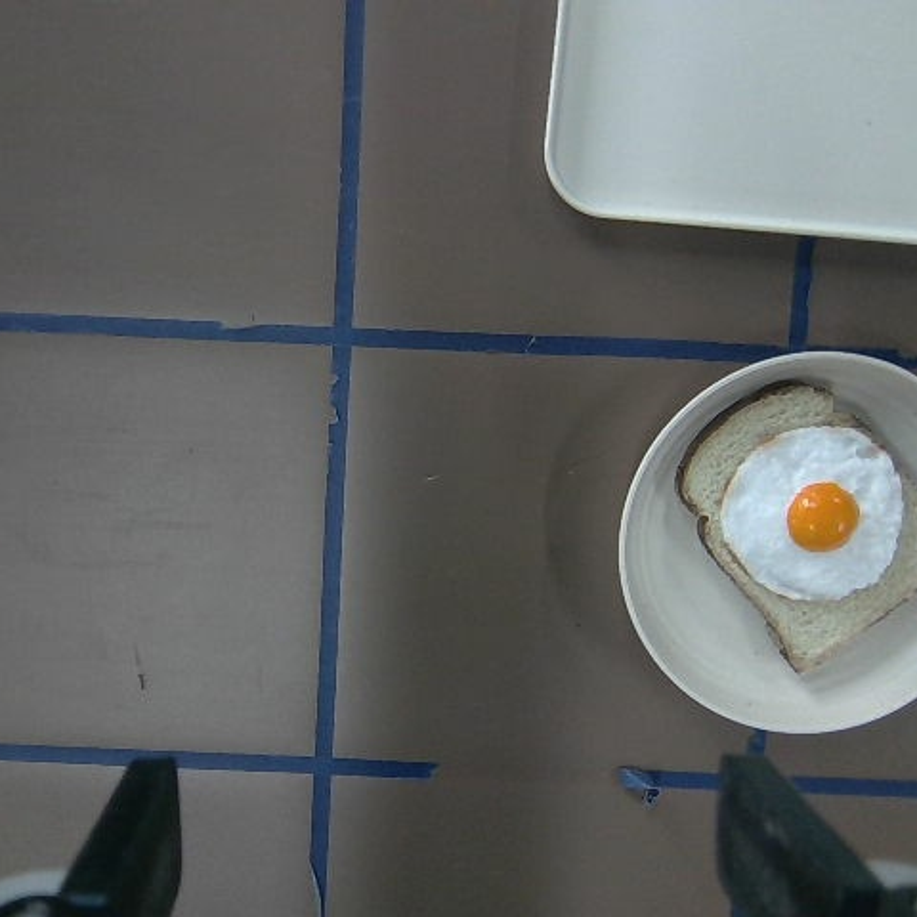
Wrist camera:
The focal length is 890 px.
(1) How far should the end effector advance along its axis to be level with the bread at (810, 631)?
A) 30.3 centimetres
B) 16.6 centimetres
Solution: A)
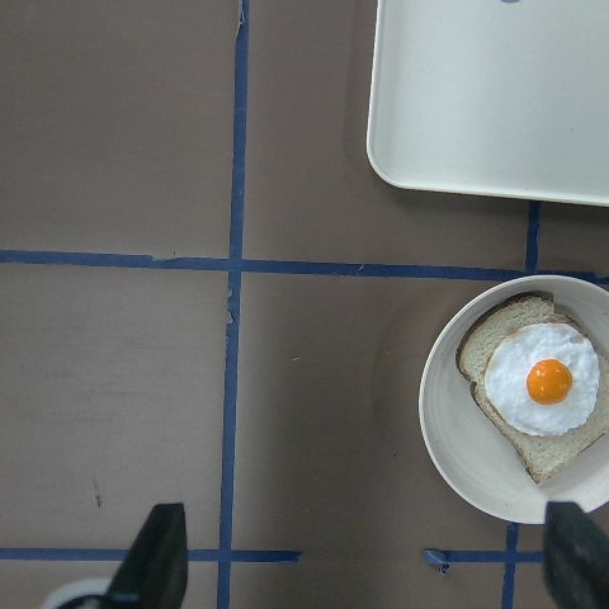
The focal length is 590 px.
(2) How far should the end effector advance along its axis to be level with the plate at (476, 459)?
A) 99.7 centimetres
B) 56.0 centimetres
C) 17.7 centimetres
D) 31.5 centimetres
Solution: D)
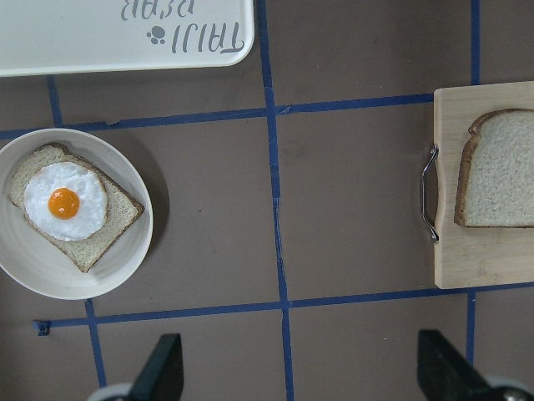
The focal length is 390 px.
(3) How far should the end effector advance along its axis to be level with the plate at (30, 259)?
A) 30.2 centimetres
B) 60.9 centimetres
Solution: A)
